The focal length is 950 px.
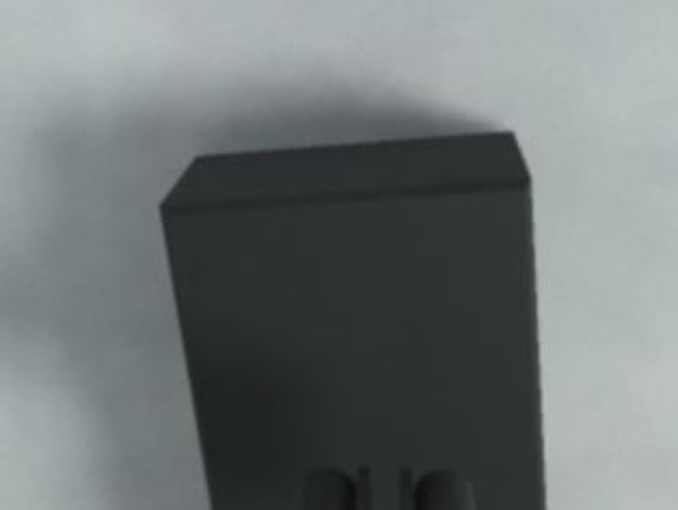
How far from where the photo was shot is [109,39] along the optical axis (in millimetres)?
134

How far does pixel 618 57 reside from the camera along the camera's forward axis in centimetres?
13.0

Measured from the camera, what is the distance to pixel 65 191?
14.4 cm

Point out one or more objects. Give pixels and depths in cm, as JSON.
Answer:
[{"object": "block", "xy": [368, 366], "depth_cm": 12.4}]

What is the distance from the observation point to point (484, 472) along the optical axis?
0.13m

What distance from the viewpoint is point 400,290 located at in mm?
120

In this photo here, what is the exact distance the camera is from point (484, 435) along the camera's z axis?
0.13 metres

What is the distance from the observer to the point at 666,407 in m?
0.15
